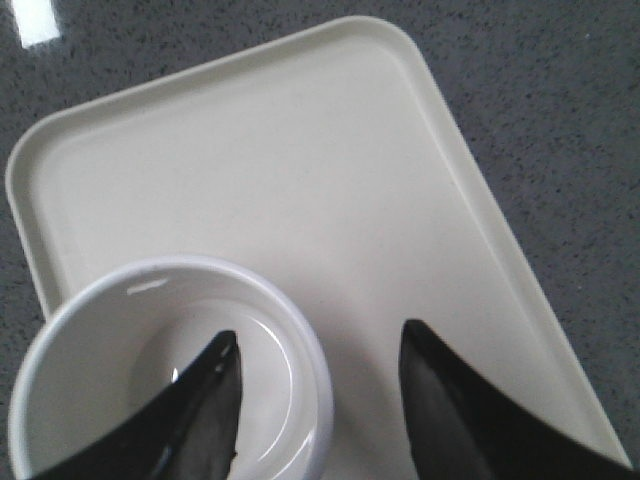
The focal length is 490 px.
Query: What's the depth to point (209, 238)?
[A] 1.0 inches
[B] 2.1 inches
[C] 4.5 inches
[D] 9.9 inches
Result: [D] 9.9 inches
Query: From the camera, how far is point (270, 185)?
[A] 10.2 inches
[B] 5.6 inches
Result: [A] 10.2 inches
Query: Has point (498, 70) got more than 5 inches of space between it and the camera?
[A] No
[B] Yes
Result: [B] Yes
